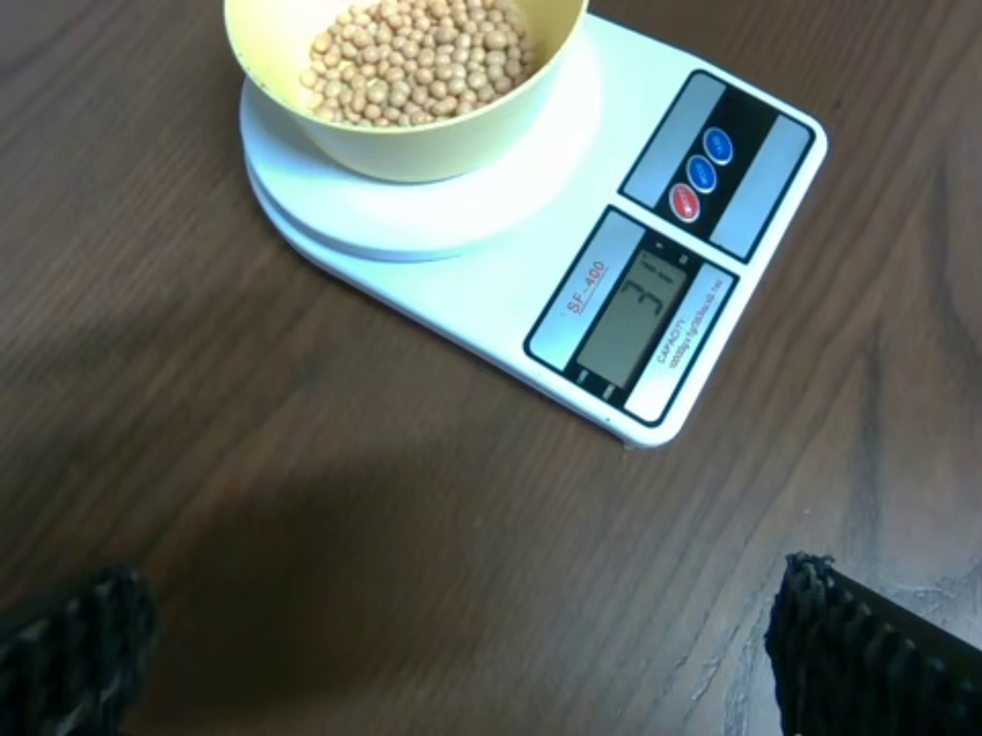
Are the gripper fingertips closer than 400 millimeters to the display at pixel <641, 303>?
Yes.
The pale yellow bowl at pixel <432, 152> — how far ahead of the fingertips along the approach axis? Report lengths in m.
About 0.152 meters.
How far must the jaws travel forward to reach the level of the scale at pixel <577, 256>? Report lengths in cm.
About 17.0 centimeters.
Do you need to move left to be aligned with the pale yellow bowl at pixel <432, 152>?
Yes.
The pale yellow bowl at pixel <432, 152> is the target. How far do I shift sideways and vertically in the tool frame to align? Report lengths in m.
Left: 0.010 meters, up: 0.041 meters.
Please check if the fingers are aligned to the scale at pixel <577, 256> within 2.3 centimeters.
No.
